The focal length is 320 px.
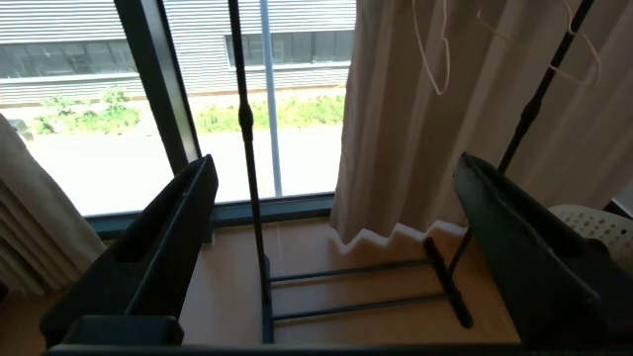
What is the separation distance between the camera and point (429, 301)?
49.85 inches

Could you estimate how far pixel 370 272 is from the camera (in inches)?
53.57

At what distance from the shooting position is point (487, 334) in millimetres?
1182
